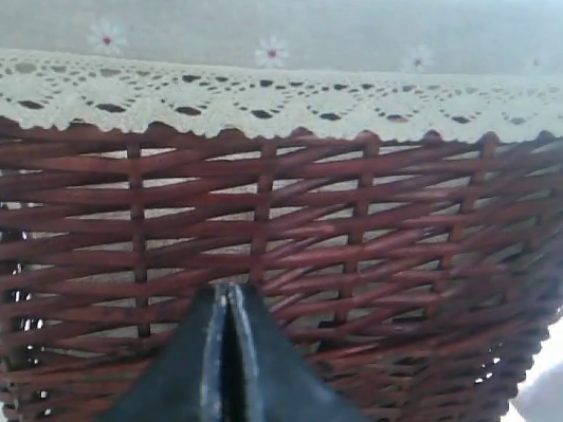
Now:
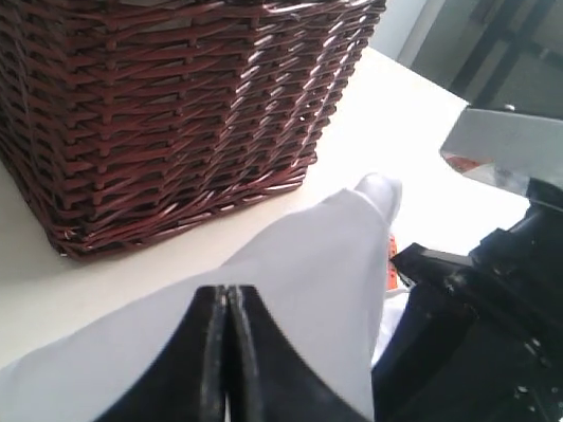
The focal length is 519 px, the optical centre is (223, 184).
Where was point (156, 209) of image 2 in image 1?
hidden
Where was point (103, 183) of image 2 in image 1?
hidden
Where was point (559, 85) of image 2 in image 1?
out of view
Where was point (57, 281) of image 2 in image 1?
out of view
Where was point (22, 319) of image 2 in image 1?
out of view
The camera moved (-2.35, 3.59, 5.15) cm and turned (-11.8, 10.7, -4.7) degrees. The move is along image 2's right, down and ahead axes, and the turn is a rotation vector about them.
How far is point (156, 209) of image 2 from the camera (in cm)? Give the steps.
Match in image 1: hidden, so can't triangulate
Depth by eye ≈ 39.2 cm
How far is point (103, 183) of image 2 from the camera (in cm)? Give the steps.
Match in image 1: hidden, so can't triangulate
Depth by eye ≈ 34.2 cm
